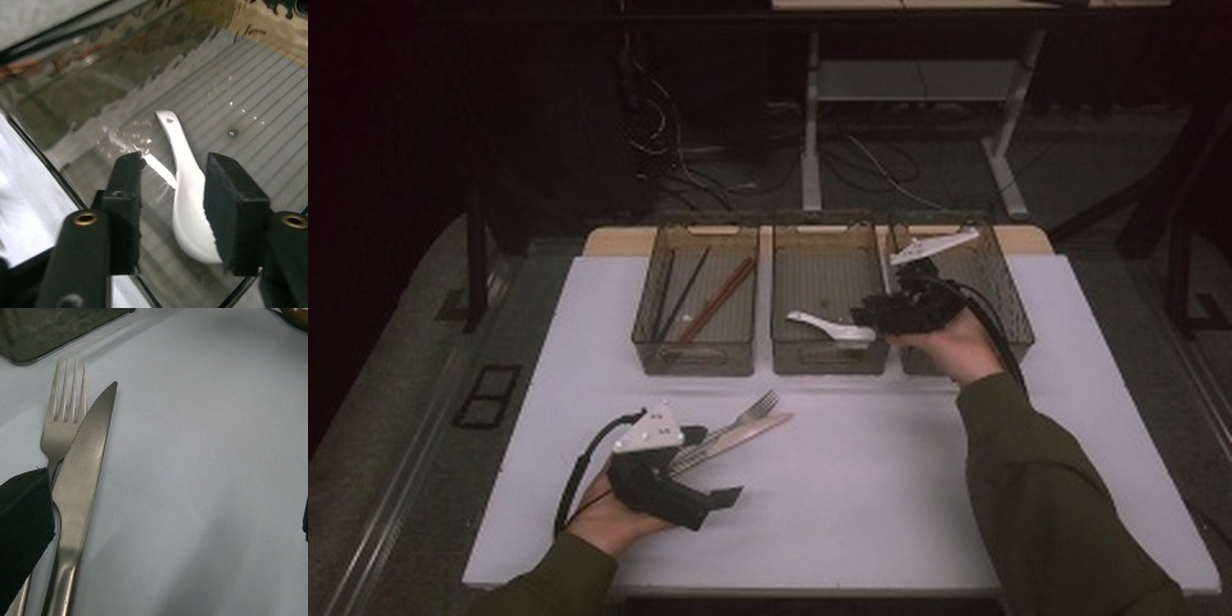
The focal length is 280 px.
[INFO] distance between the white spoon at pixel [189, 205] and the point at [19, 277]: 14.0 cm
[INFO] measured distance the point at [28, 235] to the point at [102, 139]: 9.4 cm
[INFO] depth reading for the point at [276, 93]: 24.8 cm
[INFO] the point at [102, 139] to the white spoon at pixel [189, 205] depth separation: 4.8 cm
